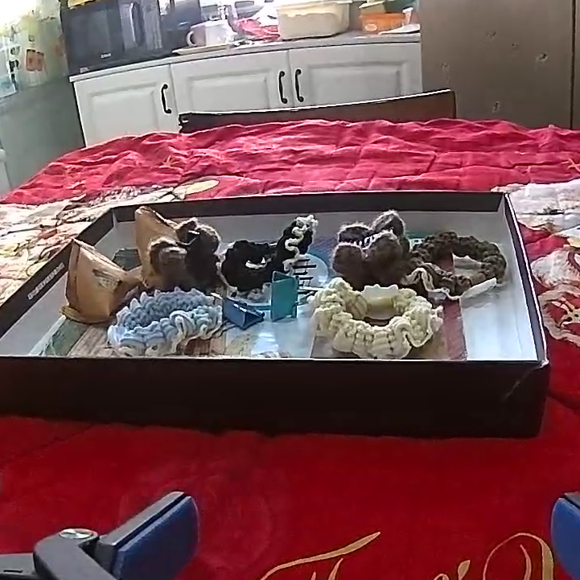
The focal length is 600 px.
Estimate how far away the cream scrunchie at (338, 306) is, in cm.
31.2
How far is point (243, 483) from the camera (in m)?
0.25
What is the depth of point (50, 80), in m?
1.96
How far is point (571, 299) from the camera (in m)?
0.37
